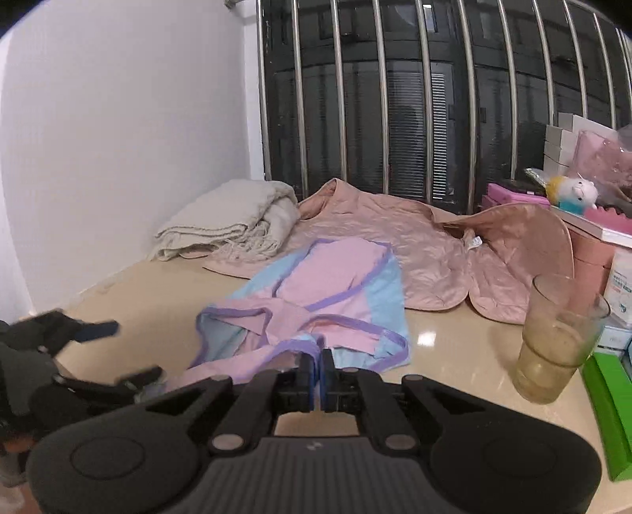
**Question:** Which is nearer in depth, point (501,332) or the folded beige blanket at (228,221)? Use a full sentence.
**Answer:** Between point (501,332) and the folded beige blanket at (228,221), the one more in the foreground is point (501,332).

**Question:** What is the depth value of point (179,106)? Use a full sentence.
**Answer:** In this image, the depth of point (179,106) is roughly 25.6 inches.

**Question:** Can you tell how far the satin pink garment at (414,246) is from the camera? Use a full sentence.
**Answer:** The estimated depth of the satin pink garment at (414,246) from the camera is 23.0 inches.

